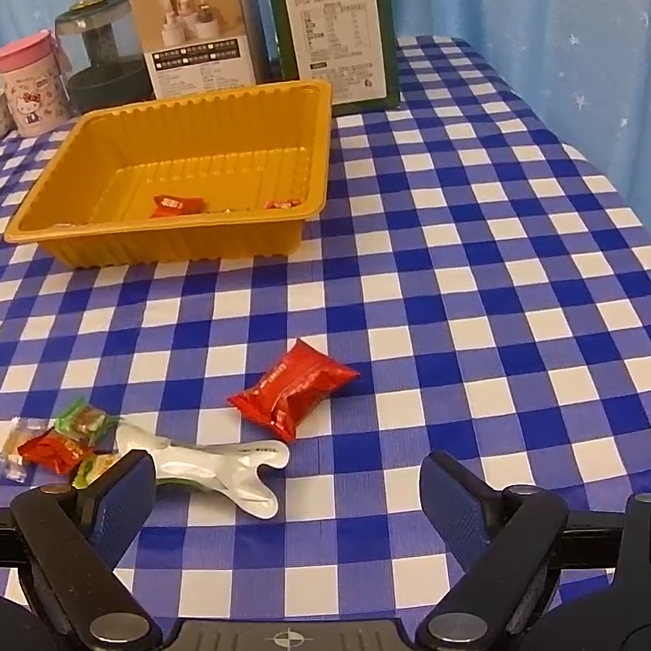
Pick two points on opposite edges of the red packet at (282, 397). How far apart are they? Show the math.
Real span ≈ 5.7 cm
Endpoints: (257, 423), (326, 354)
Span in the image = √((326 − 257)² + (423 − 354)²) = 98 px
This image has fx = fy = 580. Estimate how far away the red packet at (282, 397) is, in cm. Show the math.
Depth = focal length × real span ÷ span in the image = 580 × 5.7 ÷ 98 = 33.7 cm
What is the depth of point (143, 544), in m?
0.30
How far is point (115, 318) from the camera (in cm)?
43.6
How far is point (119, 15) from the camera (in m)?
0.66
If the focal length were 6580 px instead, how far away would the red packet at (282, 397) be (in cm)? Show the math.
Depth = focal length × real span ÷ span in the image = 6580 × 5.7 ÷ 98 = 382.7 cm
